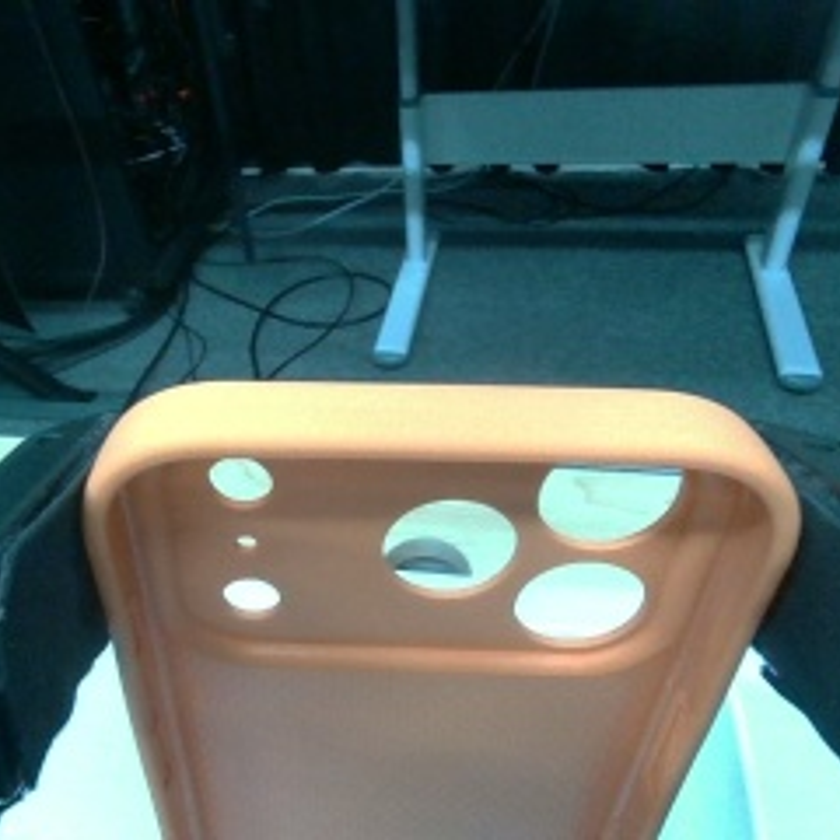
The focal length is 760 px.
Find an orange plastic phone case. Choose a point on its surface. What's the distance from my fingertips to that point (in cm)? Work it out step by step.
Where the fingertips would meet: at (402, 463), depth ≈ 11.2 cm
Orange plastic phone case: at (365, 701), depth ≈ 9.8 cm
Forward = object depth − fingertip depth = 9.8 − 11.2 = -1.4 cm
Right of the fingertips ≈ -0.6 cm
Down from the fingertips ≈ 3.0 cm
Straight-line distance = √(forward² + right² + down²) = √((-1.4)² + (-0.6)² + 3.0²) = 3.4 cm
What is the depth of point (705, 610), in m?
0.087
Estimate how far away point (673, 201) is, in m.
1.873
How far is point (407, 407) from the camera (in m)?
0.076
